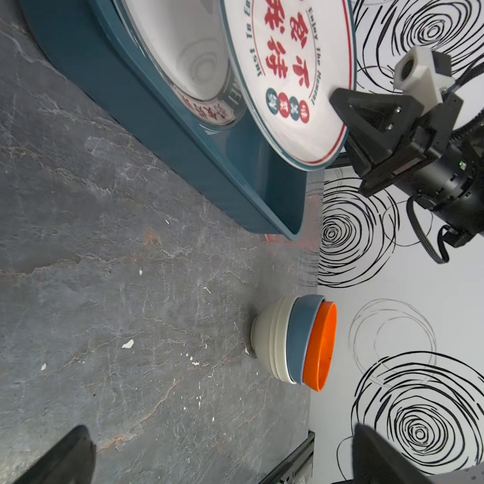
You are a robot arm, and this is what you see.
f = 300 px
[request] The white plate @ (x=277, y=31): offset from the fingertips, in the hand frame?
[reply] It needs 4.8 centimeters to the right, 14.2 centimeters up and 23.5 centimeters forward.
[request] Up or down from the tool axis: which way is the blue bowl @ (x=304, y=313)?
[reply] In the gripper's frame, the vertical direction toward the blue bowl @ (x=304, y=313) is down.
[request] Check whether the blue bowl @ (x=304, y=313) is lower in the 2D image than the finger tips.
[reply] No.
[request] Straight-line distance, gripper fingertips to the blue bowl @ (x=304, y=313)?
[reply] 29.9 centimeters.
